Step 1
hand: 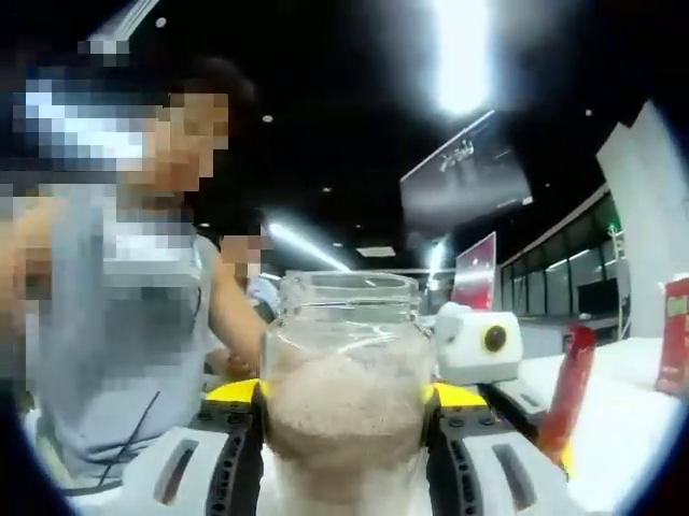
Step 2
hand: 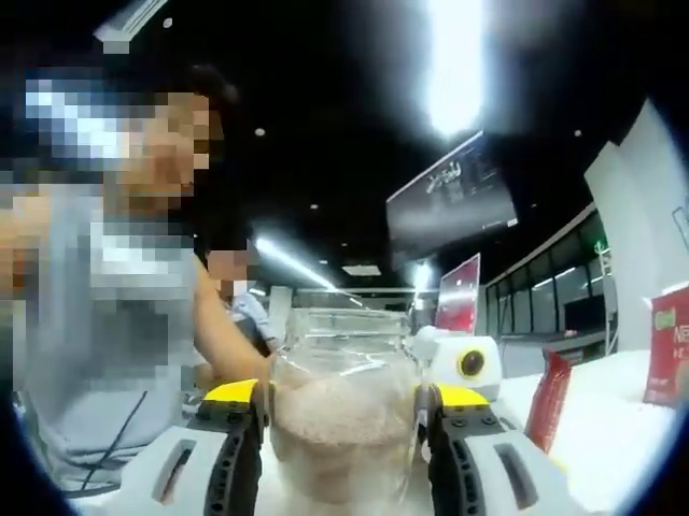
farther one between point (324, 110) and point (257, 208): Point (257, 208)
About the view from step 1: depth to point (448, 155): 0.67 metres
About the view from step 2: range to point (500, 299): 4.28 metres
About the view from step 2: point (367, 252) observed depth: 4.30 metres
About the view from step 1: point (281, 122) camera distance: 1.77 metres
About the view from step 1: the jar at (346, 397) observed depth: 0.07 metres
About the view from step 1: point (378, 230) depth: 4.06 metres
